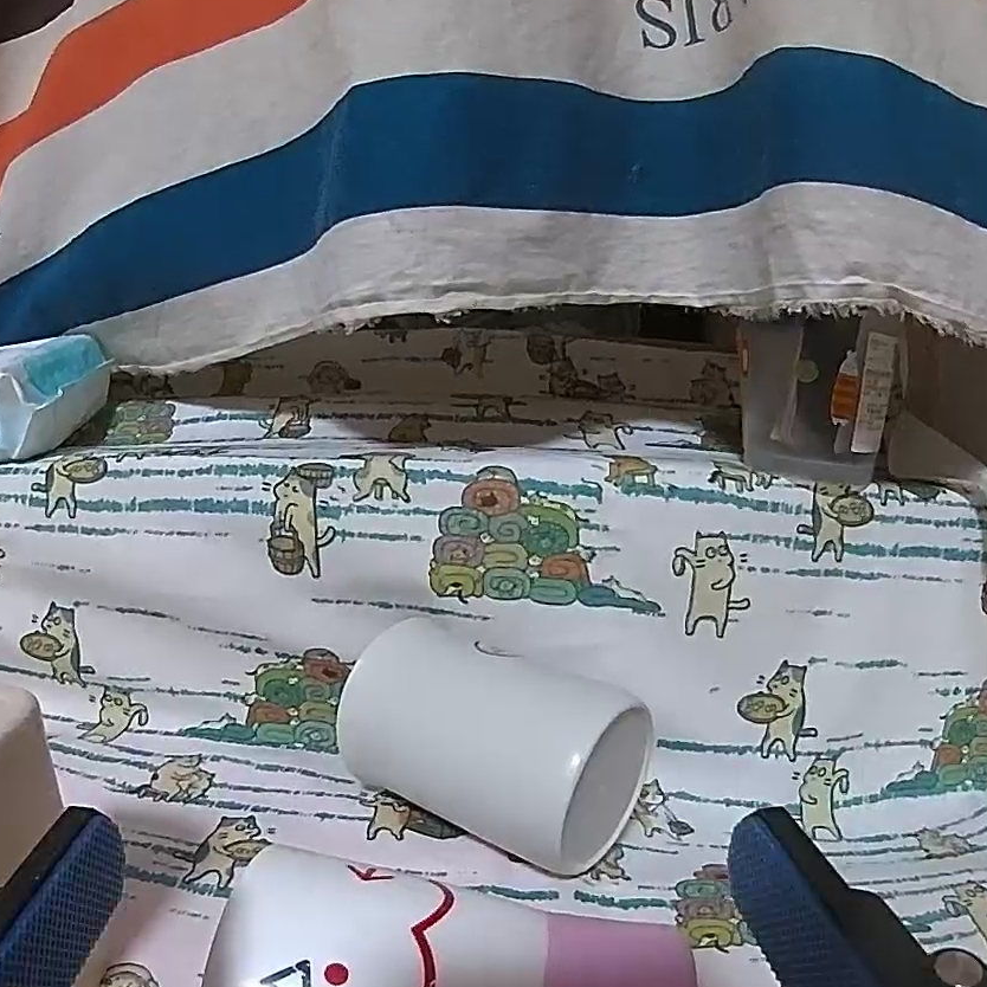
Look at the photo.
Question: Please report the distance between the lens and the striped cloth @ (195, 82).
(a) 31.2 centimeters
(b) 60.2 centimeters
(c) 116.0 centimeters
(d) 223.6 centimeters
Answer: (a)

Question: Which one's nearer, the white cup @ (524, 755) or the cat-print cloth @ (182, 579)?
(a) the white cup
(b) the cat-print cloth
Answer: (a)

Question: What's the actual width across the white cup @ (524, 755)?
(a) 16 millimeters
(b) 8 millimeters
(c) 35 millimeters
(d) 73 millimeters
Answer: (d)

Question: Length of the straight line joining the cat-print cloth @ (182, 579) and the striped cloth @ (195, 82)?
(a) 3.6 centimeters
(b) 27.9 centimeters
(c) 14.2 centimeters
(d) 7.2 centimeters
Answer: (b)

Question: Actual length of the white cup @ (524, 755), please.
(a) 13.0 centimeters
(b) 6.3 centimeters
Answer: (a)

